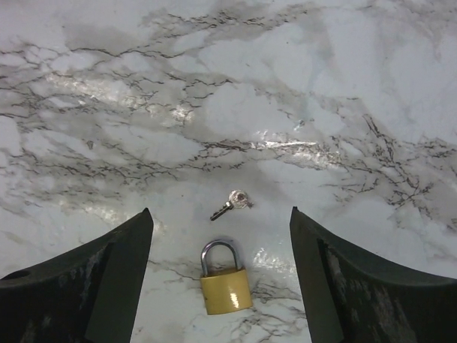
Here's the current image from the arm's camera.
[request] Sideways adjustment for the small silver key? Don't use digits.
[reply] right: six millimetres
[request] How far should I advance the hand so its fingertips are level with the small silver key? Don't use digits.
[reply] fifty-four millimetres
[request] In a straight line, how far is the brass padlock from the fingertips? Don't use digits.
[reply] ninety-nine millimetres
